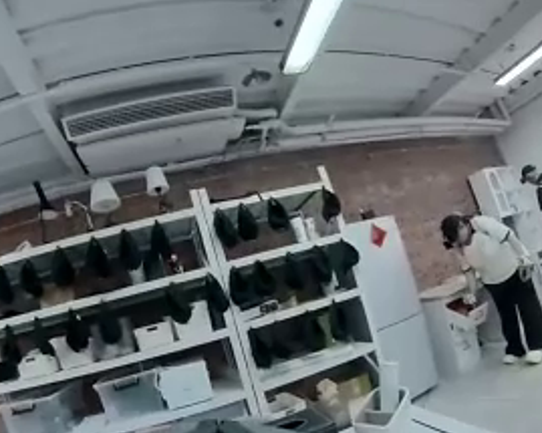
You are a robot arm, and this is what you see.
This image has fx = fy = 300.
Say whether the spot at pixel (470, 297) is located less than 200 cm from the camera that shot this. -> Nope.
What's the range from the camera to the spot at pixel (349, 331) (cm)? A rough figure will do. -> ~243 cm.
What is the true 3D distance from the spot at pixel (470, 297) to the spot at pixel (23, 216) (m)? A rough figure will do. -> ~4.46 m.
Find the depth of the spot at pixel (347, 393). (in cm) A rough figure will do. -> ~219 cm.
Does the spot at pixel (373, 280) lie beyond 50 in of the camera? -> Yep.
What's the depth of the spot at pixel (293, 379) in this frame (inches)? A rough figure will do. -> ~77 in.
